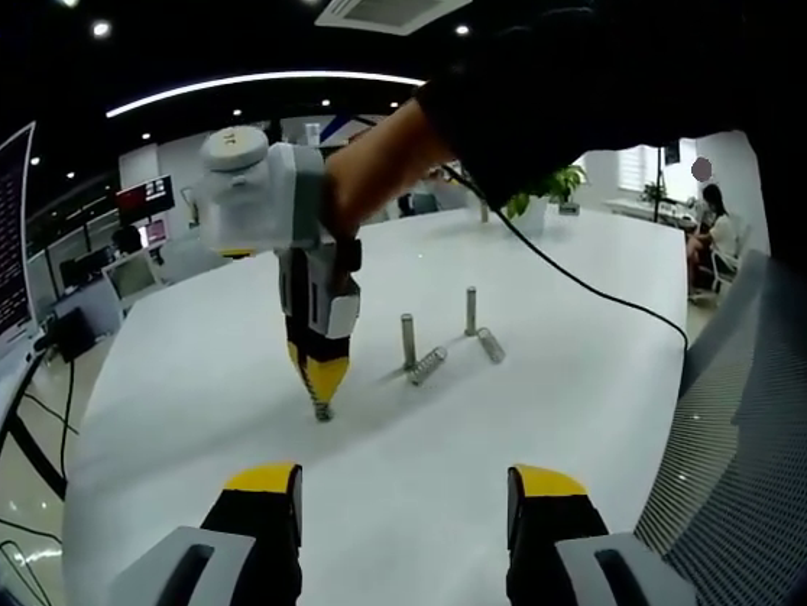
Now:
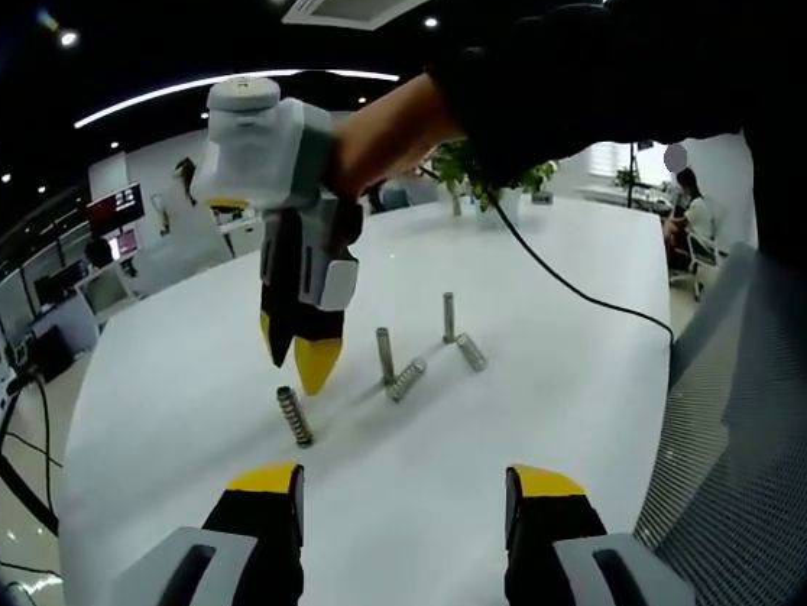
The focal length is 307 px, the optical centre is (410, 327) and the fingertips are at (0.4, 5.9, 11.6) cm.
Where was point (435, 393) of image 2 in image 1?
[455, 380]
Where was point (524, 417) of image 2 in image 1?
[538, 407]
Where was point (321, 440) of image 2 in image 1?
[339, 418]
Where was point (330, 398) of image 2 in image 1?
[351, 380]
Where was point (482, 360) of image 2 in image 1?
[501, 353]
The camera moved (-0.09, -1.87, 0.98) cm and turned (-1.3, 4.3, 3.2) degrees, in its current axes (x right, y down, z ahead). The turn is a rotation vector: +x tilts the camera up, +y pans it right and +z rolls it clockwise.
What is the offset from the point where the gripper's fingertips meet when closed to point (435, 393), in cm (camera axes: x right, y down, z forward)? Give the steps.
Same point in image 1: (455, 380)
Lens distortion: small
Without the rotation = (455, 380) rotated by (1.3, -4.3, -3.2) degrees = (434, 371)
Disparity in y = 371 - 393 = -22 px
Pixels from centre = 371 - 327 = 44 px
Depth = (focal length * move down - pixels from centre * move ahead) / disparity = (307 * (-1.87) - 44 * 0.98) / (-22) = (-574.09 - 43.12) / (-22) = -617.21 / (-22) = 28.1 cm
Right of the camera ≈ 2.4 cm
Down from the camera ≈ 6.2 cm
From the fingertips = (right, down, depth) - fingertips = (2.4, 6.2, 28.1) - (0.4, 5.9, 11.6) = (2.0, 0.3, 16.5) cm
Would the fingertips close on that exact spot? no
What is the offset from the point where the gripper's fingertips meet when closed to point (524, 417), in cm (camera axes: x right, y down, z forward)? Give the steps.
Same point in image 1: (538, 407)
Lens distortion: small
Without the rotation = (538, 407) rotated by (1.3, -4.3, -3.2) degrees = (515, 391)
Disparity in y = 391 - 417 = -26 px
Pixels from centre = 391 - 327 = 64 px
Depth = (focal length * move down - pixels from centre * move ahead) / disparity = (307 * (-1.87) - 64 * 0.98) / (-26) = (-574.09 - 62.72) / (-26) = -636.81 / (-26) = 24.5 cm
Right of the camera ≈ 9.9 cm
Down from the camera ≈ 7.8 cm
From the fingertips = (right, down, depth) - fingertips = (9.9, 7.8, 24.5) - (0.4, 5.9, 11.6) = (9.5, 1.9, 12.9) cm
Would the fingertips close on that exact spot? no
